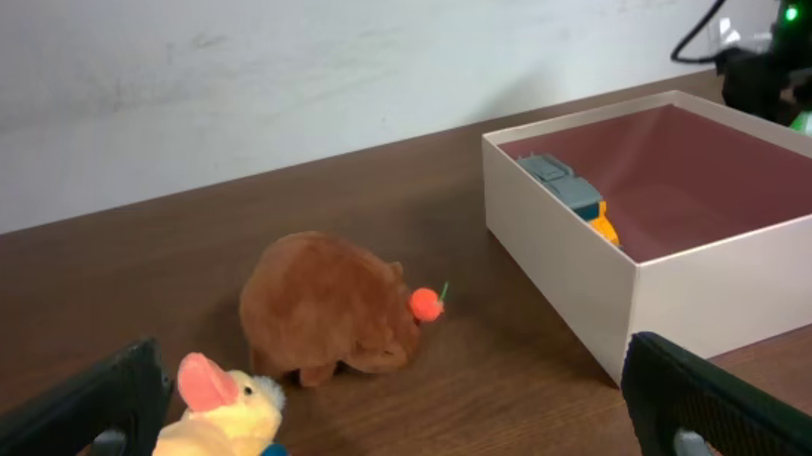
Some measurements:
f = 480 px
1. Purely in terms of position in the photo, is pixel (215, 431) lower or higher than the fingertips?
Lower.
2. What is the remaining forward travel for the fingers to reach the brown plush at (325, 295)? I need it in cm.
Approx. 15.6 cm.
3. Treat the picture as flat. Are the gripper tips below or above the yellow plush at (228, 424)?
Above.
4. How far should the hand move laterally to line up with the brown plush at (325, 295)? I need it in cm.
Left by 4.4 cm.
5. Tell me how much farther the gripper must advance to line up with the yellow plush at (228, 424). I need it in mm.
Approx. 93 mm.
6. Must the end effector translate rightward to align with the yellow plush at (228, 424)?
No.
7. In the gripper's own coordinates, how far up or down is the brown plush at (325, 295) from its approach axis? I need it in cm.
Down by 10.8 cm.
